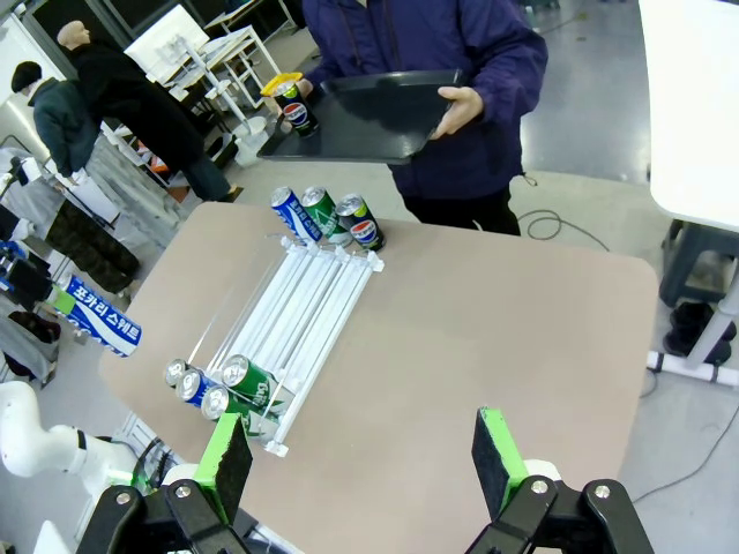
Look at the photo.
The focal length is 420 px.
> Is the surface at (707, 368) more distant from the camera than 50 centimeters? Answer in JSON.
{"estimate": true}
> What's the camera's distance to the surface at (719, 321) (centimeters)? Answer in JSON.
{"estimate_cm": 88.8}
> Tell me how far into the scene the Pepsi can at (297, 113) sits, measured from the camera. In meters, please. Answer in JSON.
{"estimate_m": 0.689}
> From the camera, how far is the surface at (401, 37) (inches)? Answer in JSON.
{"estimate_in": 25.9}
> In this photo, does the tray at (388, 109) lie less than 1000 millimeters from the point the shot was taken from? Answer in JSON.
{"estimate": true}
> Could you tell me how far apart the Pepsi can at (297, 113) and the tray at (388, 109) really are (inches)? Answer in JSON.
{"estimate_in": 6.4}
